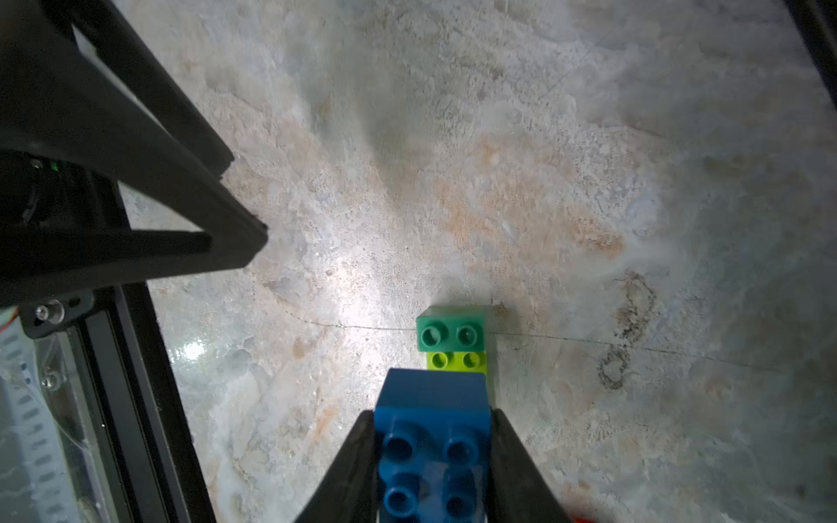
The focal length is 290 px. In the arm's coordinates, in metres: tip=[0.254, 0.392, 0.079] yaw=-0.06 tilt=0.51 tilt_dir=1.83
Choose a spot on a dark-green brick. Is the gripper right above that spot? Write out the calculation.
Dark-green brick: pixel (450, 332)
Going straight down, the gripper lands at: (427, 426)
Gap right in the picture ≈ 0.003 m
Gap up in the picture ≈ 0.018 m
Picture right, in the arm's axes = (cos(yaw), sin(yaw)) = (cos(-0.06), sin(-0.06)) = (0.998, -0.060)
Picture up, in the arm's axes = (-sin(yaw), cos(yaw)) = (0.060, 0.998)
Move = gap right × picture right + gap up × picture up = 0.003 × (0.998, -0.060) + 0.018 × (0.060, 0.998) = (0.004, 0.018) m
Goal = tip + move = (0.254, 0.392) + (0.004, 0.018) = (0.258, 0.410) m
Length of the move = √(0.004² + 0.018²) = 0.018 m
Lined up (within 0.02 m)? 0.018 < 0.02, so yes
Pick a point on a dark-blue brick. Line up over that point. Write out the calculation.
Dark-blue brick: pixel (430, 434)
Going straight down, the gripper lands at: (427, 426)
Gap right in the picture ≈ 0.003 m
Gap up in the picture ≈ 0.004 m
Picture right, in the arm's axes = (cos(yaw), sin(yaw)) = (cos(-0.06), sin(-0.06)) = (0.998, -0.060)
Picture up, in the arm's axes = (-sin(yaw), cos(yaw)) = (0.060, 0.998)
Move = gap right × picture right + gap up × picture up = 0.003 × (0.998, -0.060) + 0.004 × (0.060, 0.998) = (0.003, 0.004) m
Goal = tip + move = (0.254, 0.392) + (0.003, 0.004) = (0.257, 0.396) m
Length of the move = √(0.003² + 0.004²) = 0.005 m
Already lined up (within 0.02 m)? 0.005 < 0.02, so yes
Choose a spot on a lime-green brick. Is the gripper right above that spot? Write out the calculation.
Lime-green brick: pixel (457, 361)
Going straight down, the gripper lands at: (427, 426)
Gap right in the picture ≈ 0.006 m
Gap up in the picture ≈ 0.003 m
Picture right, in the arm's axes = (cos(yaw), sin(yaw)) = (cos(-0.06), sin(-0.06)) = (0.998, -0.060)
Picture up, in the arm's axes = (-sin(yaw), cos(yaw)) = (0.060, 0.998)
Move = gap right × picture right + gap up × picture up = 0.006 × (0.998, -0.060) + 0.003 × (0.060, 0.998) = (0.006, 0.003) m
Goal = tip + move = (0.254, 0.392) + (0.006, 0.003) = (0.260, 0.395) m
Length of the move = √(0.006² + 0.003²) = 0.007 m
Lined up (within 0.02 m)? 0.007 < 0.02, so yes
